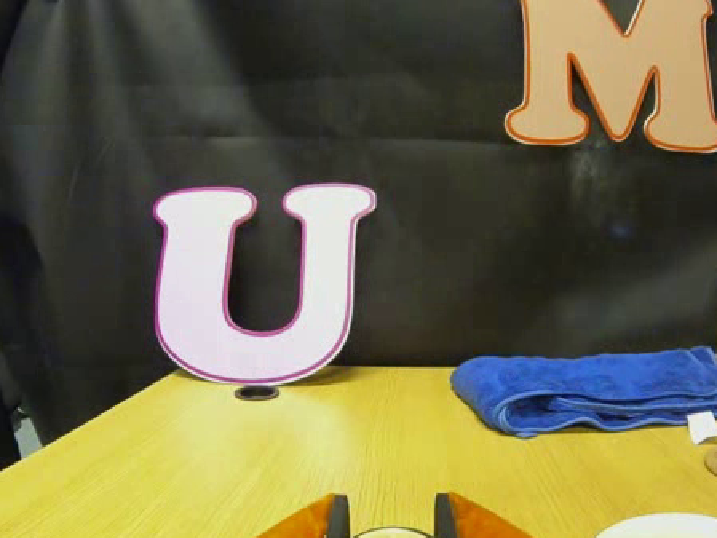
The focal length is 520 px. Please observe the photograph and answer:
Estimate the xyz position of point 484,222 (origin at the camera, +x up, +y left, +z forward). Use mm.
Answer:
(75, -179, 708)

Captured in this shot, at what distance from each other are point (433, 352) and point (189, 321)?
1.172 ft

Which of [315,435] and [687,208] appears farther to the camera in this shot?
[687,208]

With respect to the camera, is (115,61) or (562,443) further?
(115,61)

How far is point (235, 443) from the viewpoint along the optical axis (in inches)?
17.16

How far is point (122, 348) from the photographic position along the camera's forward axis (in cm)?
67.8

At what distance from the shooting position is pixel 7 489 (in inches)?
10.67

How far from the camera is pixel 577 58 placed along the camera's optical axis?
637 millimetres

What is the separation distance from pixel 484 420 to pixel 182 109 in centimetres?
64.1

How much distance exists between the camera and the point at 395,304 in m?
0.738

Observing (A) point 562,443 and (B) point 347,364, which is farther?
(B) point 347,364

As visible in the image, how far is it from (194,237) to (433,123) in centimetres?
38.9

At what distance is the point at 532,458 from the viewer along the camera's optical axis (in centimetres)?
39.5

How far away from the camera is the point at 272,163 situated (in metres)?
0.728

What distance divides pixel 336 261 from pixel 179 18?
1.687 ft

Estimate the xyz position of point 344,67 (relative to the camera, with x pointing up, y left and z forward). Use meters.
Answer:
(0.332, 0.025, 0.692)

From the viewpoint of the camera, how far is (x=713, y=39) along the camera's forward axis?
62.1 cm

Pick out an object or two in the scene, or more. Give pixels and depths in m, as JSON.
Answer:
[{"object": "folded blue towel", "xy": [596, 388], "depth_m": 0.497}, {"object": "wooden table", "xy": [141, 505], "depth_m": 0.292}]
